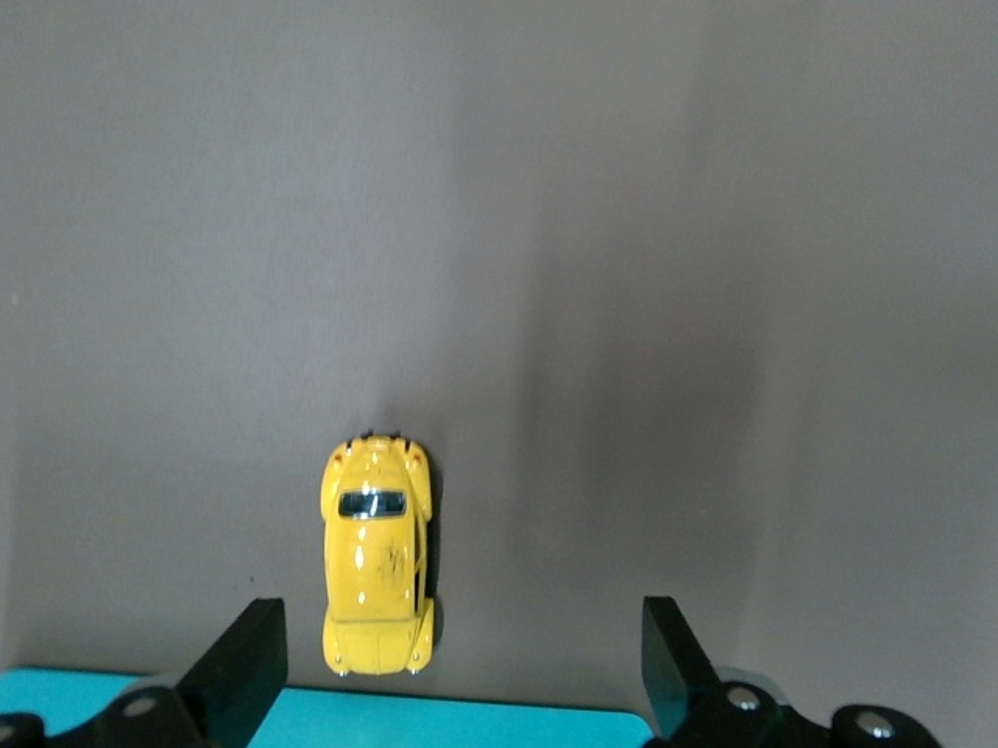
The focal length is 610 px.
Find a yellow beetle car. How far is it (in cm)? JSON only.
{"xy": [376, 555], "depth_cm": 23.3}
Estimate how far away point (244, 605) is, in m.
0.270
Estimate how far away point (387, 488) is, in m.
0.237
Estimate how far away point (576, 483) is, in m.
0.274
